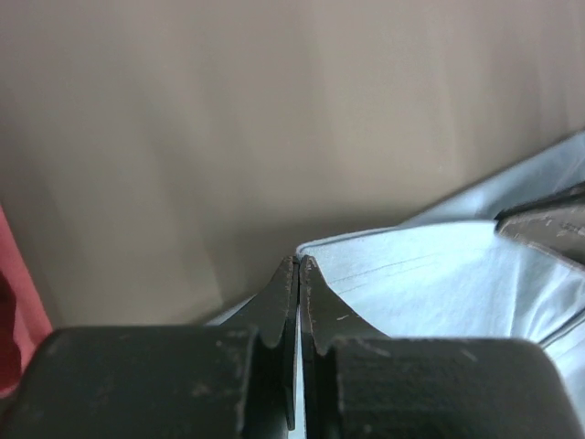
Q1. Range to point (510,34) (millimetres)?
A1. around 253 millimetres

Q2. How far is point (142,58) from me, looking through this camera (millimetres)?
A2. around 150 millimetres

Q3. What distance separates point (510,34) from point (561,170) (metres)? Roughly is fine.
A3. around 0.11 metres

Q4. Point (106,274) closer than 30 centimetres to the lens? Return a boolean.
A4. true

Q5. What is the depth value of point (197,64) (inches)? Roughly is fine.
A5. around 6 inches

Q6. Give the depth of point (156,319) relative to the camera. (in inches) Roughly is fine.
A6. around 6 inches

